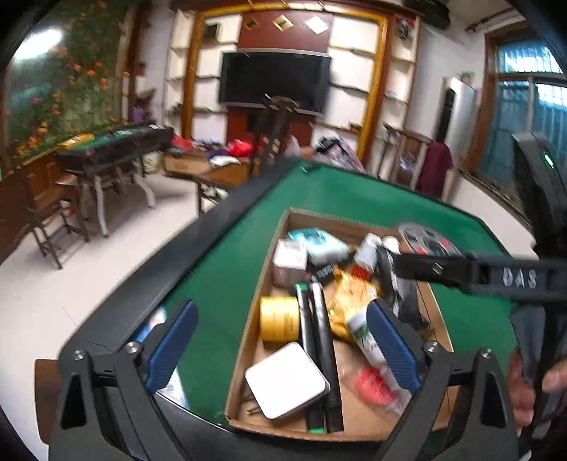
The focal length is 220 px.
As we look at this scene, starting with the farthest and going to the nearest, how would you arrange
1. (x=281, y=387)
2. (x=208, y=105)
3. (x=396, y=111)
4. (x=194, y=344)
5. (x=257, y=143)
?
1. (x=208, y=105)
2. (x=396, y=111)
3. (x=257, y=143)
4. (x=194, y=344)
5. (x=281, y=387)

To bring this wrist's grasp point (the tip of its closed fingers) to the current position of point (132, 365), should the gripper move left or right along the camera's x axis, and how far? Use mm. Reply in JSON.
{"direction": "left", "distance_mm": 53}

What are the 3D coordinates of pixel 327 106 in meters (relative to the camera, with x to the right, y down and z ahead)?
(0.475, -1.406, 1.976)

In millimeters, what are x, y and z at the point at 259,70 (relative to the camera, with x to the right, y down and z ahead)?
(-250, -1781, 1803)

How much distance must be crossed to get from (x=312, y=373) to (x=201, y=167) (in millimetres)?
2451

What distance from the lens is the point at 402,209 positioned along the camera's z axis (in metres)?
0.547

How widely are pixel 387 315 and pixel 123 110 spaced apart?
350.5 centimetres

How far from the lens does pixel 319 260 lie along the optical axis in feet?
0.886

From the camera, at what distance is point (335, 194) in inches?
21.46

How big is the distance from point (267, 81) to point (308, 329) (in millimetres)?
2419

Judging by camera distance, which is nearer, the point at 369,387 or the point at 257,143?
the point at 369,387

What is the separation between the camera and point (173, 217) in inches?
66.27

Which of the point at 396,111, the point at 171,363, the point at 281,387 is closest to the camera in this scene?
the point at 171,363

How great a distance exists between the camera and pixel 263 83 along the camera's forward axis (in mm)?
1881

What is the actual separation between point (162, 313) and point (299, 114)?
237.1 cm

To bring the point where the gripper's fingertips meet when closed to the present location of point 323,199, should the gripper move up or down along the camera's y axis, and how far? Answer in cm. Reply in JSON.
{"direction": "up", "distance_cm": 12.6}

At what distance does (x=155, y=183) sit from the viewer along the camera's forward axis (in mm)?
2221

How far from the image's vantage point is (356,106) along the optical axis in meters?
1.891

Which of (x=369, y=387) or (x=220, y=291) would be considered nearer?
(x=369, y=387)

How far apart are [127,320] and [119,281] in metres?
1.214

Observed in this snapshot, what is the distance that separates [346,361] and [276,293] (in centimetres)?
11.0

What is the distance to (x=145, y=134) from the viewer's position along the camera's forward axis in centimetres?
123.6

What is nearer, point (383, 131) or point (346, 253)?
point (346, 253)

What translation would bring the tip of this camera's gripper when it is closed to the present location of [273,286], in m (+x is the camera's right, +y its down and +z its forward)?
(-0.010, 0.022, 0.123)

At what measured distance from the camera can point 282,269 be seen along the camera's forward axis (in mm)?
243

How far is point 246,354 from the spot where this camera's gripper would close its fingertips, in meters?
0.071

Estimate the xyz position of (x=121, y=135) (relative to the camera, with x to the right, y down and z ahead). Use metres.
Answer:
(-1.189, -0.757, 1.146)
